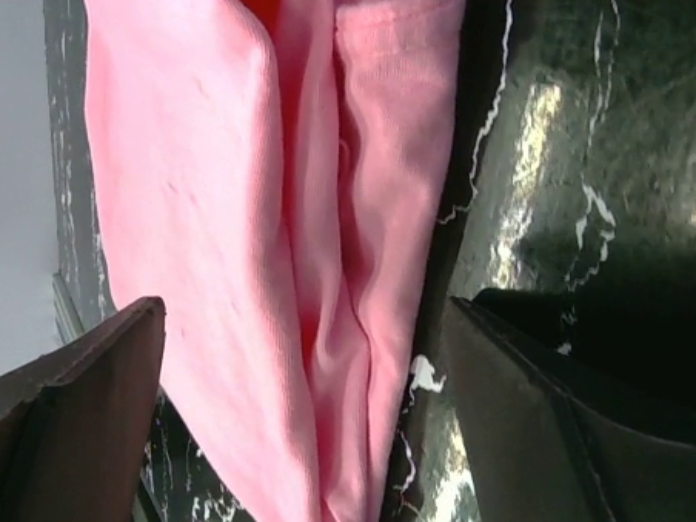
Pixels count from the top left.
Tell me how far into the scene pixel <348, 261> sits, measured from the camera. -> Along the camera's viewing axis, pixel <348, 261> is 16.9 centimetres out.
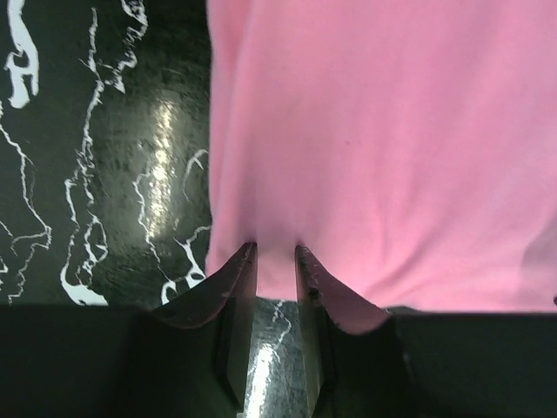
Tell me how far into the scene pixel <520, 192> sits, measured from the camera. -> Along the camera's viewing axis, pixel <520, 192> is 15.9 centimetres out.
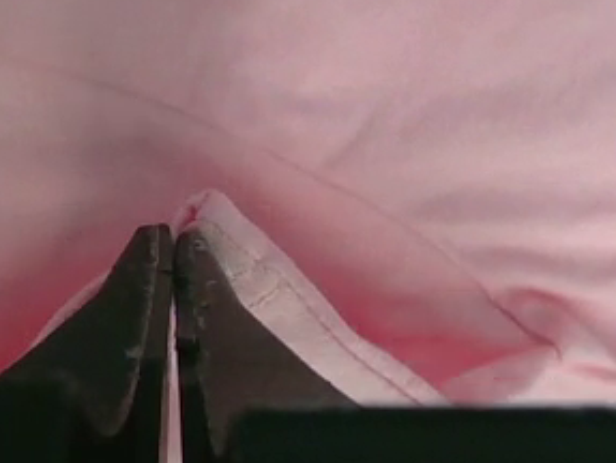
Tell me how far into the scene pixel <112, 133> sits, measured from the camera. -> Along the camera's viewing axis, pixel <112, 133> is 15.6 centimetres out.
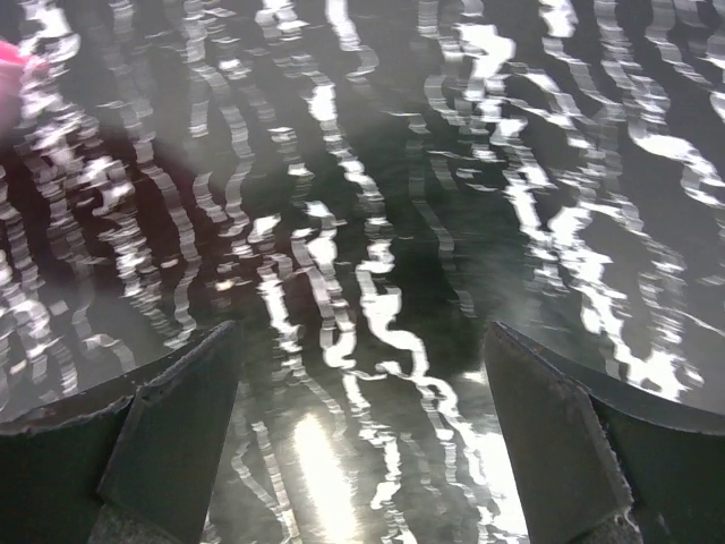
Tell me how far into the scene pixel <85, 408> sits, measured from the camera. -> Along the camera's viewing axis, pixel <85, 408> is 7.9 centimetres out.
